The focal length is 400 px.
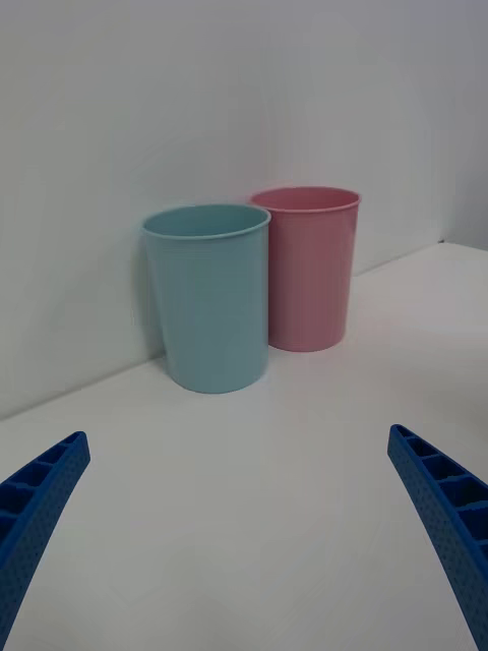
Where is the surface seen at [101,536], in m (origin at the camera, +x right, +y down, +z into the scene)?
(-0.132, 0.195, 0.369)

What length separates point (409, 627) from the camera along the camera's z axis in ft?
0.939

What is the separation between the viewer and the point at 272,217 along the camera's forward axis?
0.539 meters

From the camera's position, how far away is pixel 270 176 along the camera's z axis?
2.088 ft

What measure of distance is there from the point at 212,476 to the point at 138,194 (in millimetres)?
362

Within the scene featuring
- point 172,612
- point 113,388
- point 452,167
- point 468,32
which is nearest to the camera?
point 172,612

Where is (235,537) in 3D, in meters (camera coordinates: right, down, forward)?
(-0.006, 0.190, 0.359)

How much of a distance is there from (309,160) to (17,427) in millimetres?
598

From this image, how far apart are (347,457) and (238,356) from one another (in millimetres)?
186

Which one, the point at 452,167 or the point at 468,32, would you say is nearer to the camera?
the point at 468,32

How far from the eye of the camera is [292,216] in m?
0.523

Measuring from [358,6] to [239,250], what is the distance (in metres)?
0.472

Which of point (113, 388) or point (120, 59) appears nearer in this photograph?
point (120, 59)

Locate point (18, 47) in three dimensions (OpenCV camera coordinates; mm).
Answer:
(-223, -279, 395)

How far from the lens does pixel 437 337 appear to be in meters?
0.637

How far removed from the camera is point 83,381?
0.580 meters

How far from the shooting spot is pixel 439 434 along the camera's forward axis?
1.470 ft

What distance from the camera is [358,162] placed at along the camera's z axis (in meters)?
0.742

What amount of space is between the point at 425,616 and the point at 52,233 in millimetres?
521

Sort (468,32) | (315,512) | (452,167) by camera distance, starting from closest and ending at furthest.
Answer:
(315,512) → (468,32) → (452,167)

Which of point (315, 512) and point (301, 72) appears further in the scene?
point (301, 72)

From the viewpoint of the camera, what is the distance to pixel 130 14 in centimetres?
43.9

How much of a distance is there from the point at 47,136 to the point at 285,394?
0.420 meters
